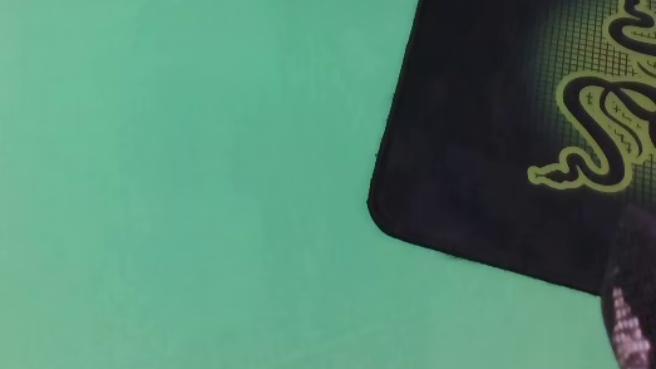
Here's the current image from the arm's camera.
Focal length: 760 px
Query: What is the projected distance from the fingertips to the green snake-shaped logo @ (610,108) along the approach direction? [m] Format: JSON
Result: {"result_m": 0.256}
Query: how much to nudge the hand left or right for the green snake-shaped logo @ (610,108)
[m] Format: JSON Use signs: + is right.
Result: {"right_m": 0.178}
